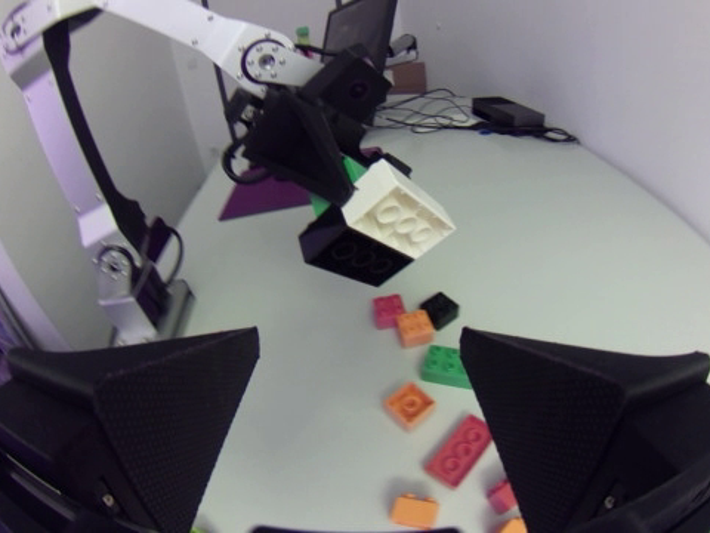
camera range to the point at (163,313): 35.8 cm
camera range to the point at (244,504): 22.1 cm
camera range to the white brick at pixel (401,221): 17.5 cm
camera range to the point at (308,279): 44.1 cm
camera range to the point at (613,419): 4.0 cm
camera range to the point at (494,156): 68.3 cm
